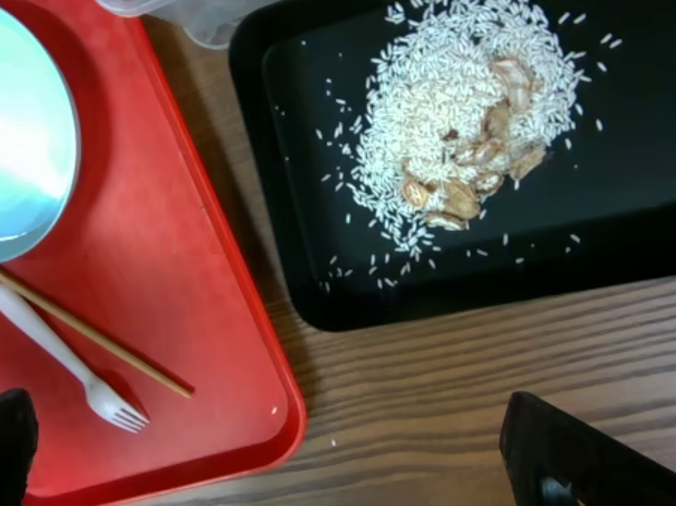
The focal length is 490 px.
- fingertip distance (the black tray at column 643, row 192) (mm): 275
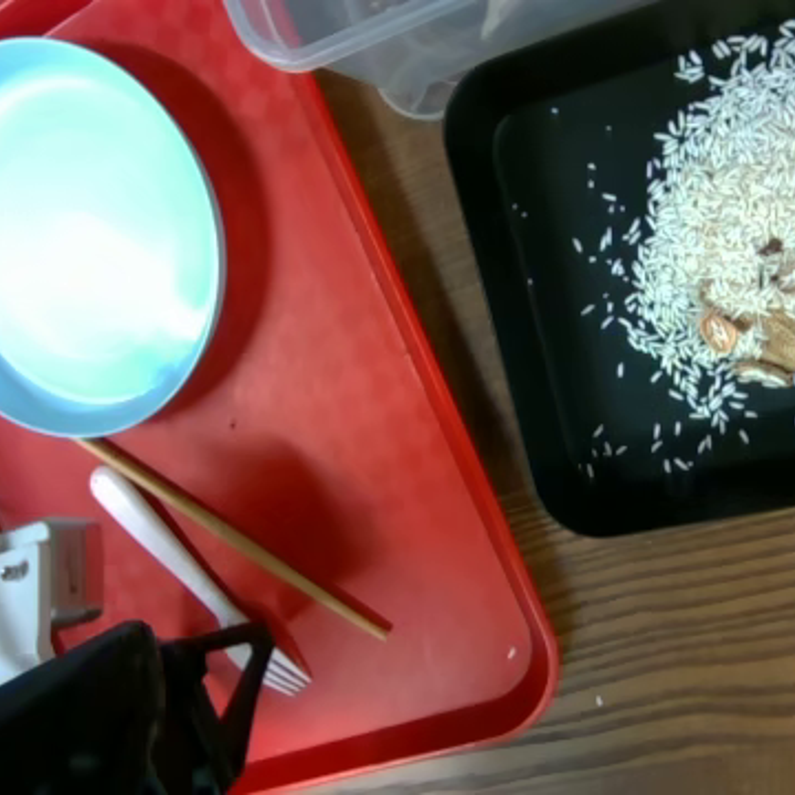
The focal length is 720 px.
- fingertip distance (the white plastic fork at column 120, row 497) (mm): 338
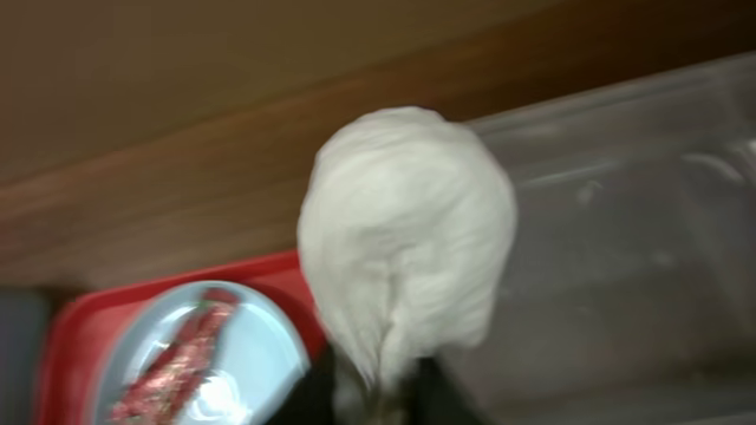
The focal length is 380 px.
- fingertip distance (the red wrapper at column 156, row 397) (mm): 292
